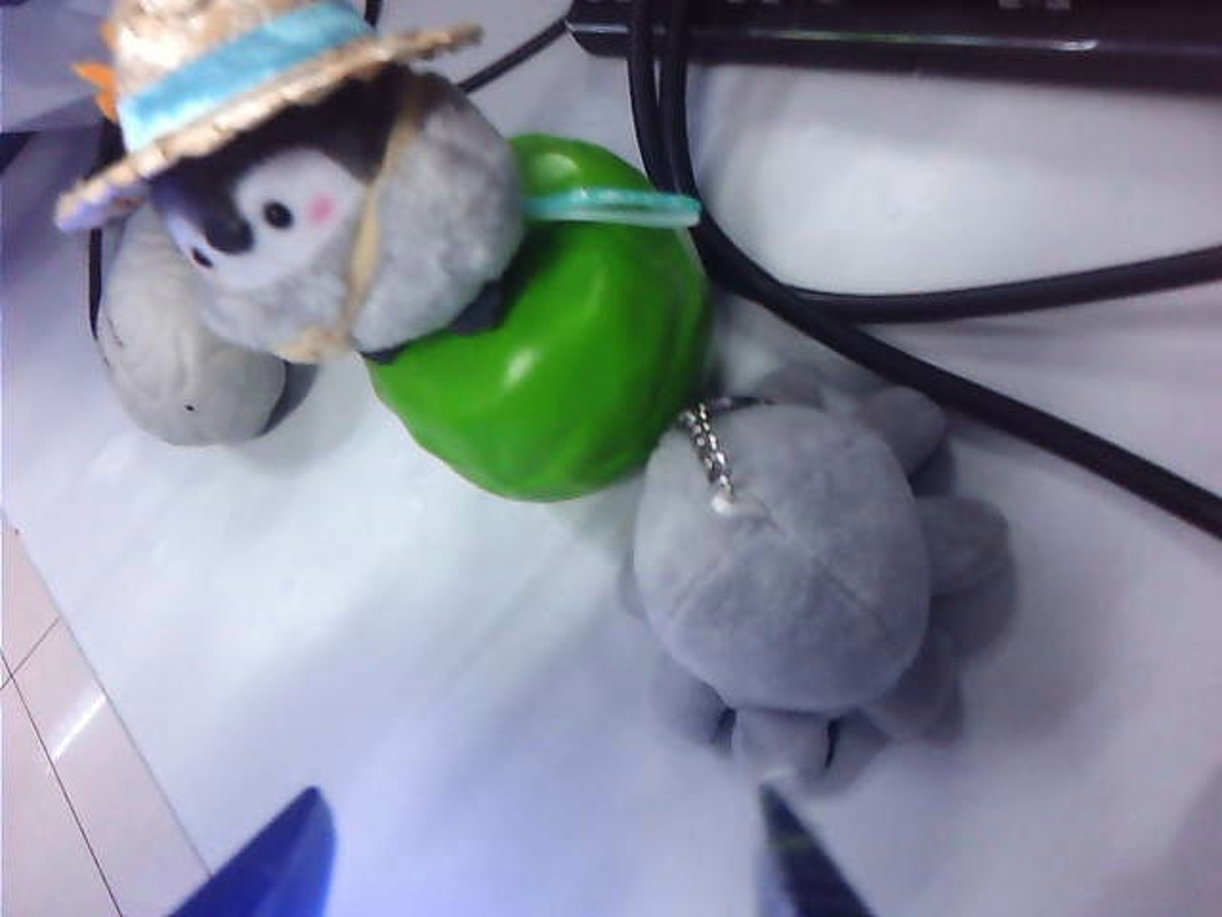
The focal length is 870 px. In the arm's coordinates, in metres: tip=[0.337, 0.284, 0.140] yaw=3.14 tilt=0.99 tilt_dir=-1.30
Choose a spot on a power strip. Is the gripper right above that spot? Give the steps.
Power strip: at (1127, 42)
Spot straight below the gripper: (772, 805)
Error right in the picture ~ 0.092 m
Error up in the picture ~ 0.154 m
Picture right, in the arm's axes = (cos(yaw), sin(yaw)) = (cos(3.14), sin(3.14)) = (-1.000, 0.002)
Picture up, in the arm's axes = (-sin(yaw), cos(yaw)) = (-0.002, -1.000)
Move = error right * picture right + error up * picture up = 0.092 * (-1.000, 0.002) + 0.154 * (-0.002, -1.000) = (-0.092, -0.154) m
Target = tip + move = (0.337, 0.284) + (-0.092, -0.154) = (0.245, 0.130) m
Distance to move = sqrt((-0.092)**2 + (-0.154)**2) = 0.179 m
Lined up (within 0.02 m)? 0.179 >= 0.02, so no
